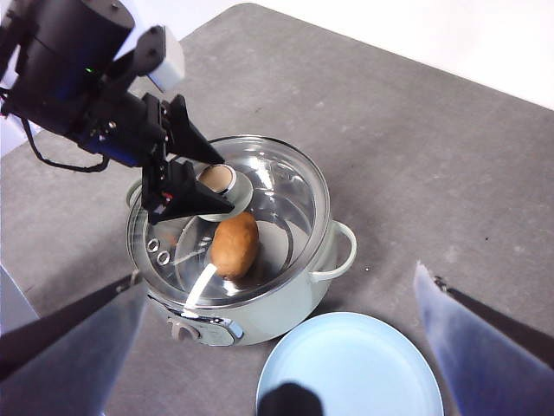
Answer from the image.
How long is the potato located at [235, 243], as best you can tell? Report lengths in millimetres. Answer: Approximately 85 mm
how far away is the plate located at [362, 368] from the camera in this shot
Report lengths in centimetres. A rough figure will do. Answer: Approximately 46 cm
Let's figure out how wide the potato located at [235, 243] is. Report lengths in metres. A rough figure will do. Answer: Approximately 0.06 m
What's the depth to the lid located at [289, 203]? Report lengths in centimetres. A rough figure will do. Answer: Approximately 53 cm
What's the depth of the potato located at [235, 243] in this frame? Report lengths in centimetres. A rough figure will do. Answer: Approximately 46 cm
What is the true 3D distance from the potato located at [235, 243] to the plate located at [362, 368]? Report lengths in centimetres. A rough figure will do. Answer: Approximately 21 cm
